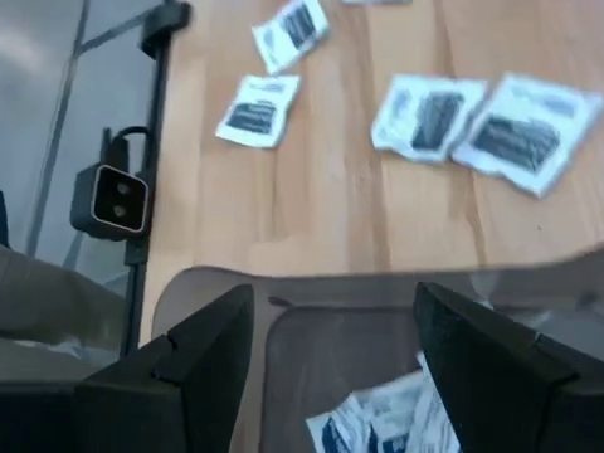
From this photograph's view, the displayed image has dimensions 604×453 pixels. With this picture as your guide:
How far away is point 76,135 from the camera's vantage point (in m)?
1.848

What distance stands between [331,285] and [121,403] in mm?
188

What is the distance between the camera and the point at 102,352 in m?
0.942

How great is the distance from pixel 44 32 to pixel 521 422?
2.976m

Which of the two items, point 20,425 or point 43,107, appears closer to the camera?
point 20,425

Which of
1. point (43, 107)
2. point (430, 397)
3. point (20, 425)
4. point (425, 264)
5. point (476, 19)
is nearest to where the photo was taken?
point (20, 425)

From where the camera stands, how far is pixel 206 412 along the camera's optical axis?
68mm

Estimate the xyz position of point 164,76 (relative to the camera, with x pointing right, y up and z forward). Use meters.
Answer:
(-0.124, 0.135, 0.363)

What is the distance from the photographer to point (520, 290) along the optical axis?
0.590 feet

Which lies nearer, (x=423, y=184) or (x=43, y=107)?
(x=423, y=184)

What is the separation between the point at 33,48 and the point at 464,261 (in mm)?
2896

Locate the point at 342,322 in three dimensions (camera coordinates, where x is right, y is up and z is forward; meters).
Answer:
(0.022, -0.052, 0.222)

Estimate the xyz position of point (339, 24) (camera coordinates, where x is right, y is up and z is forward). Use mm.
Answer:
(26, 141, 286)

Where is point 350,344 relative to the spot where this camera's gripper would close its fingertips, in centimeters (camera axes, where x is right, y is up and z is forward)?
(1.8, -4.3, 10.7)

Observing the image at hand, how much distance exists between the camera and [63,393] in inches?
1.35

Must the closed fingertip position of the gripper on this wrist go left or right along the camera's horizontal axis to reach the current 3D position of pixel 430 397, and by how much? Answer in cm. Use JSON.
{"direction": "right", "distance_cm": 5.0}

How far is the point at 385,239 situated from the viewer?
0.739 ft

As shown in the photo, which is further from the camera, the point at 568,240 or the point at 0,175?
the point at 0,175

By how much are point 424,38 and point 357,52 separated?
0.043 metres

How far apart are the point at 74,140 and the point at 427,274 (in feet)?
6.630

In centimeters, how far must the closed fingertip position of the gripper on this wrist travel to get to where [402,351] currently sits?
11.2

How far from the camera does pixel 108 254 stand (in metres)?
1.470

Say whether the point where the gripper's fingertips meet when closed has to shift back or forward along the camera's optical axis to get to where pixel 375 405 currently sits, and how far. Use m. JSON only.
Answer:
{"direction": "forward", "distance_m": 0.078}

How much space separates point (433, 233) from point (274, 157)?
11.9cm

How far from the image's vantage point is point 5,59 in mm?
2457

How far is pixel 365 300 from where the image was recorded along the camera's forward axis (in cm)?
22.0

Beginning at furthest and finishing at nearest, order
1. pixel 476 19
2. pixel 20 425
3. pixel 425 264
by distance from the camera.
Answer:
pixel 476 19
pixel 425 264
pixel 20 425
